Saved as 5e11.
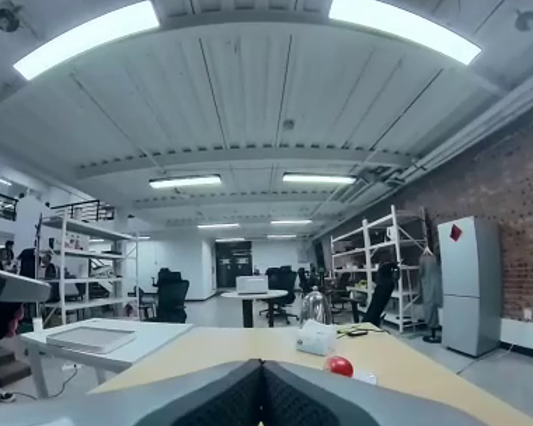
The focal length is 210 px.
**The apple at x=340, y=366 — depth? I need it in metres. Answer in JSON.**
{"result_m": 0.40}

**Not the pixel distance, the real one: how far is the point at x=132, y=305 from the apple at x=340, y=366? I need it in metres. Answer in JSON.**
{"result_m": 4.83}

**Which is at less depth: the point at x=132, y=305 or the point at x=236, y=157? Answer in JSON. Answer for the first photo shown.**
{"result": "point at x=236, y=157"}

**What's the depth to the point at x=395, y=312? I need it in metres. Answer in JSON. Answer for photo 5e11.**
{"result_m": 3.09}

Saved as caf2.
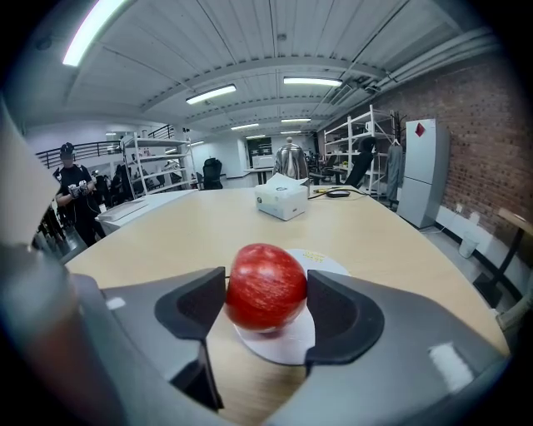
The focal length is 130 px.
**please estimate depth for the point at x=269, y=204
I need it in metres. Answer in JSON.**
{"result_m": 0.34}

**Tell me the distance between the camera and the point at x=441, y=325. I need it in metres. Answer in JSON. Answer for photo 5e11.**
{"result_m": 1.98}

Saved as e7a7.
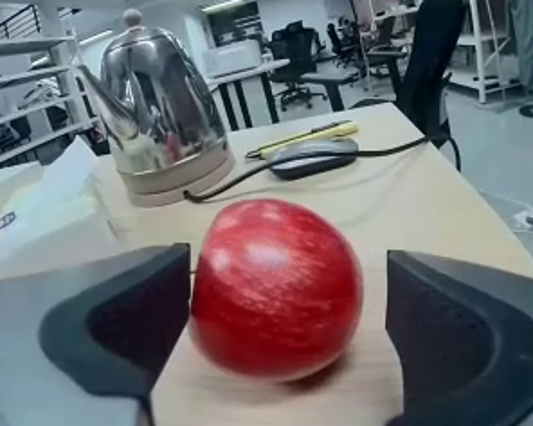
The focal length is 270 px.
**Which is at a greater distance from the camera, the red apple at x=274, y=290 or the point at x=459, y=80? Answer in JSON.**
{"result": "point at x=459, y=80"}

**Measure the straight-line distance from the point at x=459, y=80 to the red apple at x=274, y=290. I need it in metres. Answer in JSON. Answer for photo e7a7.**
{"result_m": 3.12}

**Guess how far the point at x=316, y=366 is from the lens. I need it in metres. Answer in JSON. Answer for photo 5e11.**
{"result_m": 0.54}

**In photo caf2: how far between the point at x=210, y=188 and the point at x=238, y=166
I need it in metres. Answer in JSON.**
{"result_m": 2.82}

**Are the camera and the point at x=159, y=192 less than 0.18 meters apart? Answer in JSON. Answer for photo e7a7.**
{"result": false}

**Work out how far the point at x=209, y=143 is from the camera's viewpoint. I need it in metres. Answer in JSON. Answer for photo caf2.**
{"result_m": 4.86}

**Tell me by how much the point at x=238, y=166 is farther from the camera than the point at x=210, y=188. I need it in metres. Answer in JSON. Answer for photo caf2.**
{"result_m": 2.47}

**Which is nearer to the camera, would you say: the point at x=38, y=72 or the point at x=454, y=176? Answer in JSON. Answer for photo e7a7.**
{"result": "point at x=454, y=176"}

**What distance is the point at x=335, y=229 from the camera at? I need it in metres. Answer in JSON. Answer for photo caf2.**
{"result_m": 0.26}

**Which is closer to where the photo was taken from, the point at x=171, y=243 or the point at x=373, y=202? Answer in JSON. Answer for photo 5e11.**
{"result": "point at x=373, y=202"}

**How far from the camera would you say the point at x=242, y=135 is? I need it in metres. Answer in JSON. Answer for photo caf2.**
{"result_m": 4.83}

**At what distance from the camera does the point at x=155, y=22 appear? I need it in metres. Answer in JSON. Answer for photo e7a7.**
{"result_m": 4.02}

